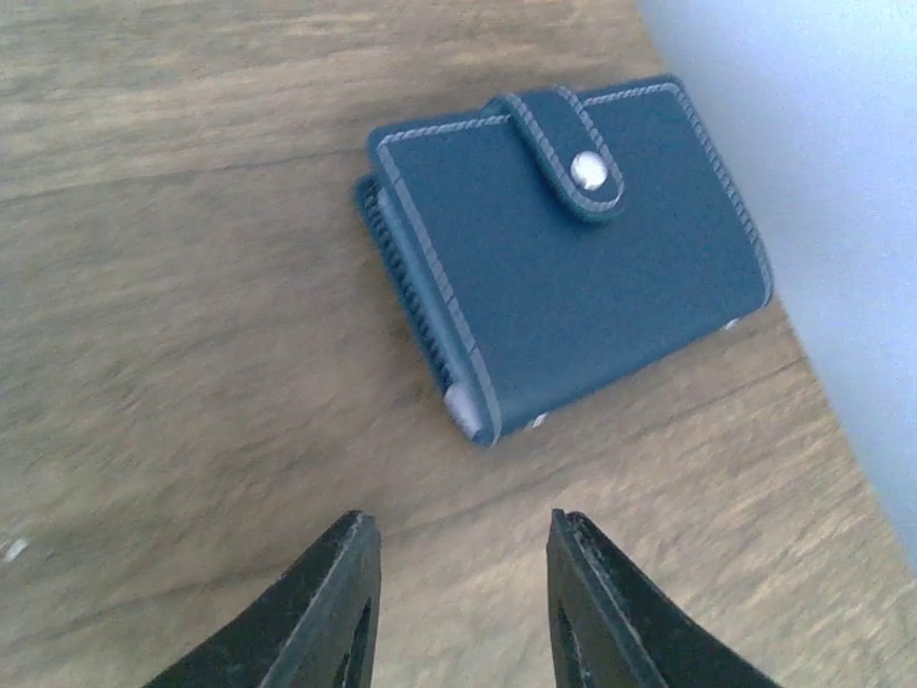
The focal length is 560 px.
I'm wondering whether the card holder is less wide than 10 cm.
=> Yep
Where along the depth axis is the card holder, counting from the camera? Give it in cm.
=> 14.3
